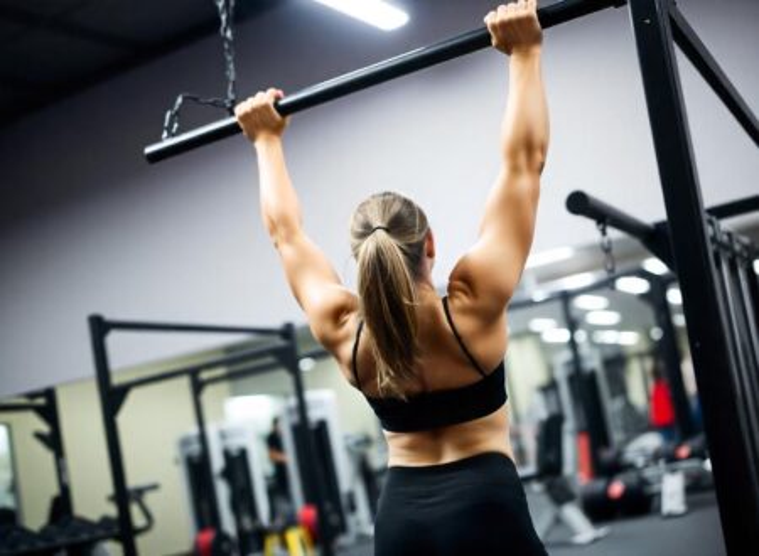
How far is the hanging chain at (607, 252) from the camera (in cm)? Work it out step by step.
Edge pixels: (602, 222), (612, 276)
True size ≈ 21.3 cm
Size in pixels = sqrt((612 - 602)^2 + (276 - 222)^2) = 55 px
Focal length ≈ 920 px
Depth = focal length * true size / size in pixels = 920 * 21.3 / 55 = 356.3 cm
